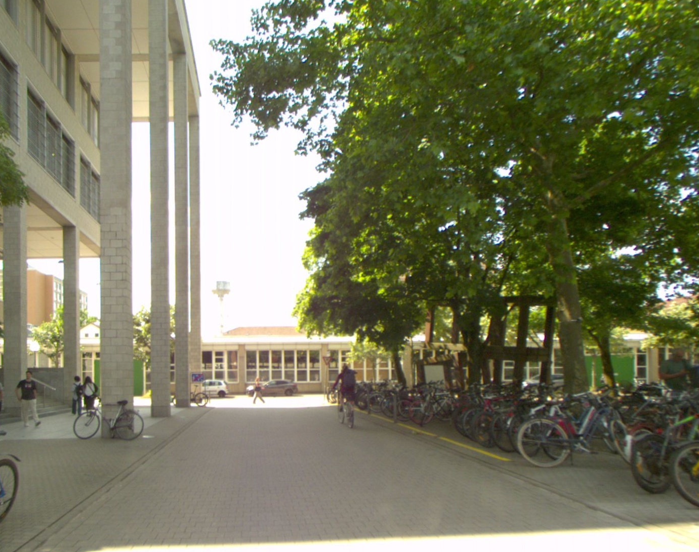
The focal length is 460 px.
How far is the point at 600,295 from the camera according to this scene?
57.8 ft

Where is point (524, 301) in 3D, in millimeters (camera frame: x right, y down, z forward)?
(6224, 1115, 18977)

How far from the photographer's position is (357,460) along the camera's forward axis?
28.3 ft

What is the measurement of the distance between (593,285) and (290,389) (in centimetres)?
2473

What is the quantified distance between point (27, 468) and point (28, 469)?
11 cm

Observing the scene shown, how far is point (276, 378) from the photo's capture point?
137 ft

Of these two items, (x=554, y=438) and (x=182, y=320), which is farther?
(x=182, y=320)

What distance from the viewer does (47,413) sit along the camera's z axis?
16.6m

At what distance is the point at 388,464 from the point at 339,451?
5.23 feet

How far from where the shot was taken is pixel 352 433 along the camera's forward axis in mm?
12050

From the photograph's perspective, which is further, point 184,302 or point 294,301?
point 294,301

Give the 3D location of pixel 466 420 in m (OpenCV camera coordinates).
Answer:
(2.70, 3.42, 11.22)

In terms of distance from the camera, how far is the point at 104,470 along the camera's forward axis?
273 inches

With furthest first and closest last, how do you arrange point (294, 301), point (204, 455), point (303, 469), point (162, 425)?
point (294, 301), point (162, 425), point (204, 455), point (303, 469)

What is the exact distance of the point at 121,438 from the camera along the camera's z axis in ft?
31.9

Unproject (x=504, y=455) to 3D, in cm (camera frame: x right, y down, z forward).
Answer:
(288, 340, 905)

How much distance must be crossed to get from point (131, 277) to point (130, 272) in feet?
0.41

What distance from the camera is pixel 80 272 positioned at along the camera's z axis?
2094cm

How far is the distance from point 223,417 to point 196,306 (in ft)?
37.2

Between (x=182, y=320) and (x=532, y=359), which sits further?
(x=182, y=320)

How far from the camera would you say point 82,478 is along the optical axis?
6.29m

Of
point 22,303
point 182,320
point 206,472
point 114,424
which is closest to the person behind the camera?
point 206,472

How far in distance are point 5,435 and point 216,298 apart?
61.7 m
